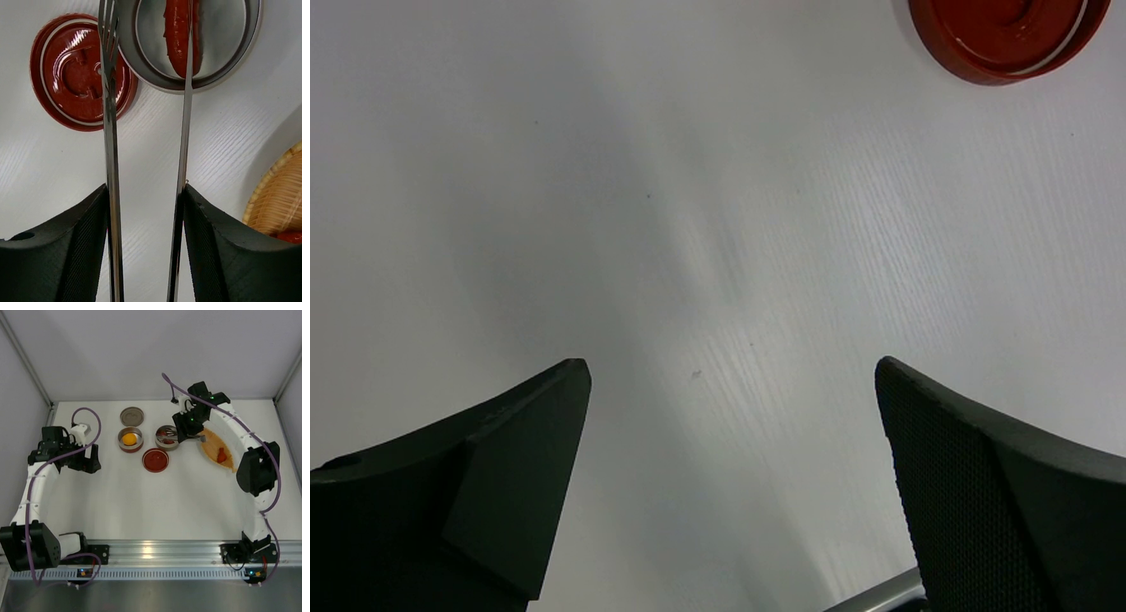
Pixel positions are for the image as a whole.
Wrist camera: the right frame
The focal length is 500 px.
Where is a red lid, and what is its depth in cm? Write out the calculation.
Position in the image: (1005, 31)
Endpoints: (923, 42), (1087, 42)
Apparent size = 1087 − 923 = 164 px
Actual size ≈ 9.4 cm
Distance = focal length × actual size ÷ apparent size = 500 × 9.4 ÷ 164 = 28.7 cm
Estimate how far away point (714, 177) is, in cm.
28.2
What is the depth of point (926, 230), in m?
0.304
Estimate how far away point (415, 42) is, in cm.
25.0
